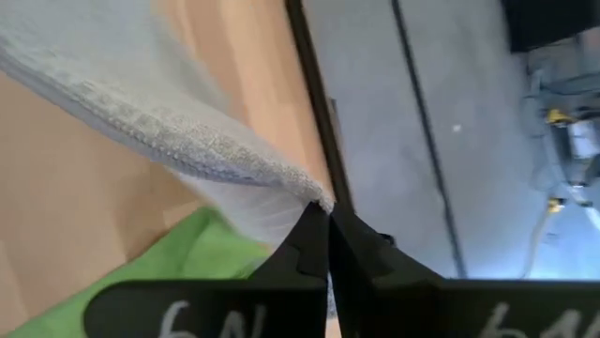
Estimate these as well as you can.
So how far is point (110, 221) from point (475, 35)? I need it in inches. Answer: 98.6
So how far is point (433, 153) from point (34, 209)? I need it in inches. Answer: 73.7
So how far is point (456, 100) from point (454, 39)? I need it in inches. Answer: 16.2
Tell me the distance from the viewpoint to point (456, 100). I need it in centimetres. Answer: 197.3
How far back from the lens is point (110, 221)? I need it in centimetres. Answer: 33.5
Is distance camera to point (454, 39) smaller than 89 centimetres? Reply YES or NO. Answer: NO
